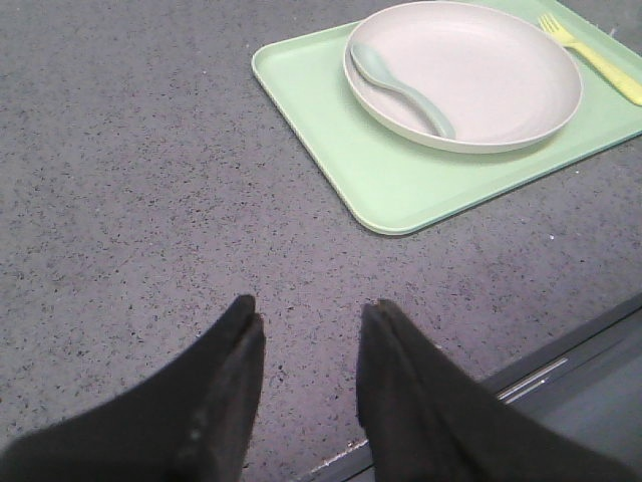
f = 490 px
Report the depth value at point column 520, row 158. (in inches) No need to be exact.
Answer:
17
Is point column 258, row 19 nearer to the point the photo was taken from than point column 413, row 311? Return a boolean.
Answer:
False
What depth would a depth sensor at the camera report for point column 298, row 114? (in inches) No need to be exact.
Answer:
18
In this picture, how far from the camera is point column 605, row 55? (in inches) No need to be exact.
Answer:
21
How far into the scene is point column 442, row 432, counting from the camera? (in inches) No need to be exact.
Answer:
3
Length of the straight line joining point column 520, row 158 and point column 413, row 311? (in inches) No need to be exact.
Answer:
7
